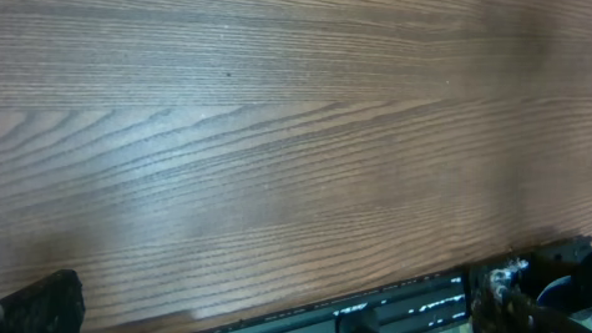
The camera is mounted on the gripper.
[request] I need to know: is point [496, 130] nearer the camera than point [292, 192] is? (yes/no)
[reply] no
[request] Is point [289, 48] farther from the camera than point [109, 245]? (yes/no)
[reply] yes
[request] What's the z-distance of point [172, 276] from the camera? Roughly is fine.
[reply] 36cm
